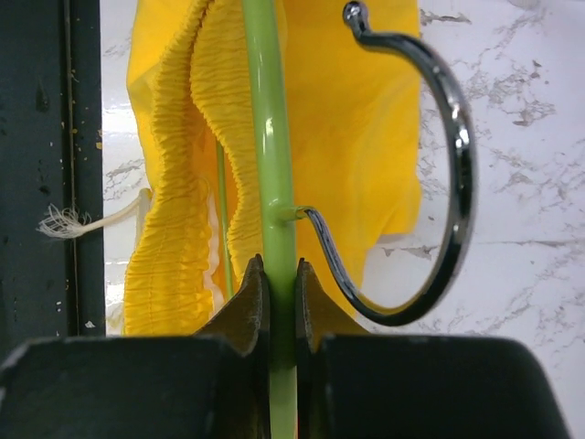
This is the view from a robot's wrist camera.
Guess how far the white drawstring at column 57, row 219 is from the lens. 29.3 centimetres
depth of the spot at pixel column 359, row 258 33.5 centimetres
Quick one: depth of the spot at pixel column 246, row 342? 7.2 centimetres
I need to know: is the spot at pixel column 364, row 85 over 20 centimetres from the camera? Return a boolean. True
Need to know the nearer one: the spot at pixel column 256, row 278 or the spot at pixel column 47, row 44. The spot at pixel column 256, row 278
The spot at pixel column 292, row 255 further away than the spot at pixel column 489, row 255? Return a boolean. False
